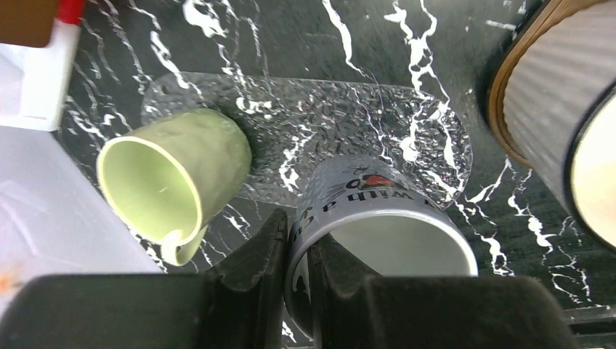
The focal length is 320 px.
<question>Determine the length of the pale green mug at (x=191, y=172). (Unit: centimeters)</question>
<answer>11.4 centimeters.</answer>
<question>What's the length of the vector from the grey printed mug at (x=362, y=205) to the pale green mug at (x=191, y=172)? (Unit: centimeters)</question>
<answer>13.6 centimeters.</answer>
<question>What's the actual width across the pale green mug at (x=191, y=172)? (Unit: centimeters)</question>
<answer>7.9 centimeters.</answer>
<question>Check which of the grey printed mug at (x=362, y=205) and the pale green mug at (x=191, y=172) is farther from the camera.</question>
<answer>The pale green mug.</answer>
